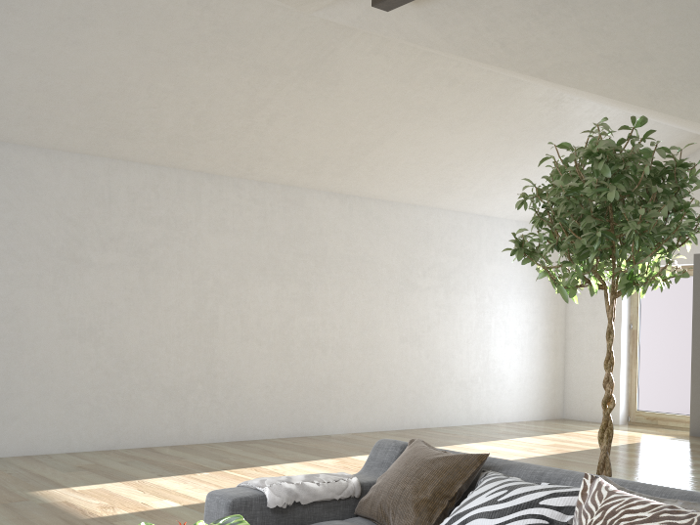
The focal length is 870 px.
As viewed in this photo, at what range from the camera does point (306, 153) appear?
9133 mm

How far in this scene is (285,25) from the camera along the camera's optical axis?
7.23 meters

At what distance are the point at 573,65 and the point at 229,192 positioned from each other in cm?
410

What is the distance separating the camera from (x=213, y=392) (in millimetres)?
9035

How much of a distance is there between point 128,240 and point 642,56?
199 inches

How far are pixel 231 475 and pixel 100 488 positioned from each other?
105 centimetres

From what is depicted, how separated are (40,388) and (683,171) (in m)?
6.44

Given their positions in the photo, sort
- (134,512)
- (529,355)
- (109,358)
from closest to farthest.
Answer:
(134,512) → (109,358) → (529,355)

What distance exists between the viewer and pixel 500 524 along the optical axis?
2.74 meters

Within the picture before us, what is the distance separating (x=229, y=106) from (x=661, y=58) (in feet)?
12.7

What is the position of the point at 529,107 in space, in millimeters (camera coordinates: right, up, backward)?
(1874, 1617, -9091)

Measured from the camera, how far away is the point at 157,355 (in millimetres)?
8719

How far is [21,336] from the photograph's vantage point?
7991 millimetres

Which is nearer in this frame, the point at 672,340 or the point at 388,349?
the point at 388,349

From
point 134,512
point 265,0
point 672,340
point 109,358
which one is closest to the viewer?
point 134,512

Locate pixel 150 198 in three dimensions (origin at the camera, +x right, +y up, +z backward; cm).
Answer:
(-194, 61, -878)

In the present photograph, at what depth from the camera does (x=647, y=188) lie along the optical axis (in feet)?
11.1

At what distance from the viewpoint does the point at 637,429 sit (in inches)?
427

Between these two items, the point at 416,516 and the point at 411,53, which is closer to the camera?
the point at 416,516

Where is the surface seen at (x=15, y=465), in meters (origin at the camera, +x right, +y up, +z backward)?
(-2.77, -1.69, -7.35)

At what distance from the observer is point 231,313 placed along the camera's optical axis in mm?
9214

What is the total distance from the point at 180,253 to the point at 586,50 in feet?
14.9

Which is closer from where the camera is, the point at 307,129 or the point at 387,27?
the point at 387,27
